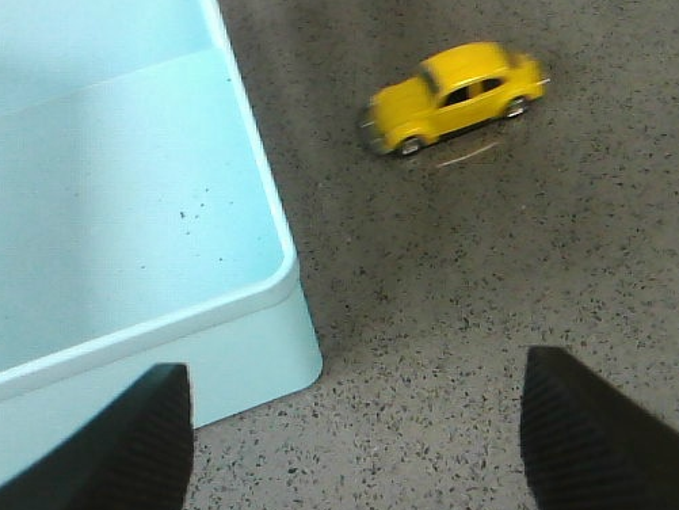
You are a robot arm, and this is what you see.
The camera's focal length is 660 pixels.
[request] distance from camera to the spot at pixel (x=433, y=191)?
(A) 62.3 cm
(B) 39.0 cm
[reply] (B)
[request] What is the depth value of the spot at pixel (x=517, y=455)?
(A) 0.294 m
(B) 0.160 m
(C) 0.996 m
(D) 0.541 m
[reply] (A)
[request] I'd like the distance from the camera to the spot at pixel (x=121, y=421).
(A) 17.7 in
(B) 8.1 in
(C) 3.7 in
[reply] (C)
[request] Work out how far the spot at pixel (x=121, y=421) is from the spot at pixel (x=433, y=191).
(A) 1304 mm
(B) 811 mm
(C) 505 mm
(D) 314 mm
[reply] (D)
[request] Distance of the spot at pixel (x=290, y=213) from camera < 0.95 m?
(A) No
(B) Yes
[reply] (B)
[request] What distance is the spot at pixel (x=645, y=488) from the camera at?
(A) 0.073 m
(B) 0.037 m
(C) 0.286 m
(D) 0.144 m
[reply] (A)
